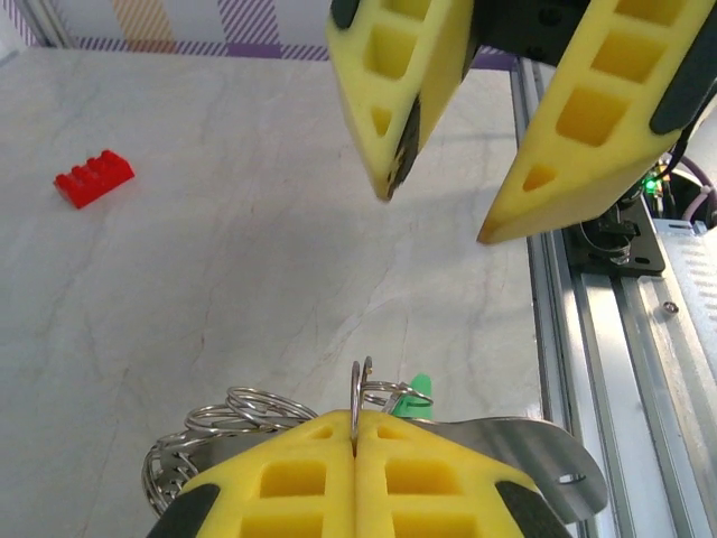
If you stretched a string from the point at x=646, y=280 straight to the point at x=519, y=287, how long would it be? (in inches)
3.9 inches.
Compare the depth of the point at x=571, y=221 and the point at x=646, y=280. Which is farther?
The point at x=646, y=280.
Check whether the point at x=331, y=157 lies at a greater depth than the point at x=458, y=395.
Yes.
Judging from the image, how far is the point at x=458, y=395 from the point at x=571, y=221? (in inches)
8.2 inches.
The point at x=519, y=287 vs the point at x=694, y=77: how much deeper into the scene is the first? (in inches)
10.3 inches.
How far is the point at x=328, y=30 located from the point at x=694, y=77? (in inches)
2.9 inches.
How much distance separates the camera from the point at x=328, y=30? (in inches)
3.9 inches.
